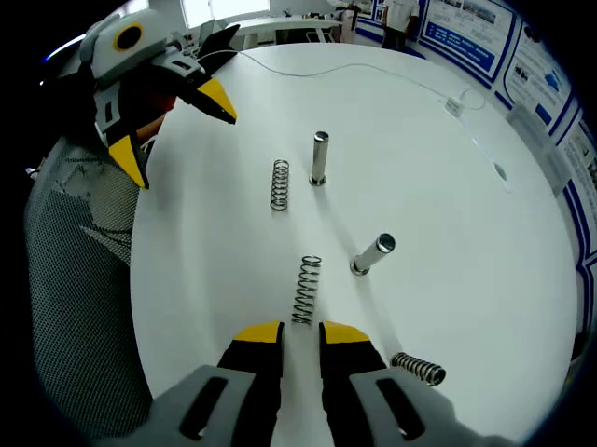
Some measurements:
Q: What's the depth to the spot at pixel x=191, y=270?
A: 15.2 cm
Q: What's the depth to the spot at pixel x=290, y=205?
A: 17.8 cm
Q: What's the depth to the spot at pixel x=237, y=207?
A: 17.7 cm
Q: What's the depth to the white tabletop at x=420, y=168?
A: 20.0 cm
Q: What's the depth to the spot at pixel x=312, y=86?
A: 27.8 cm
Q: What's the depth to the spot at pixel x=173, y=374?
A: 11.1 cm
